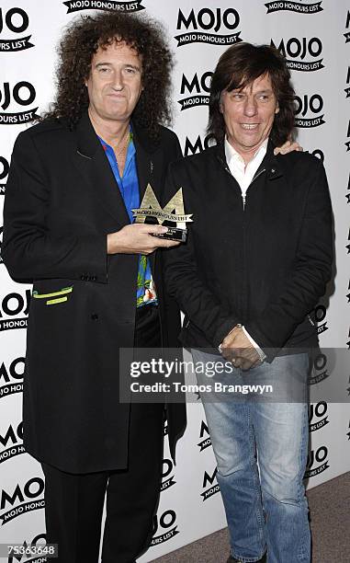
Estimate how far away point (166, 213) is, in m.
1.860
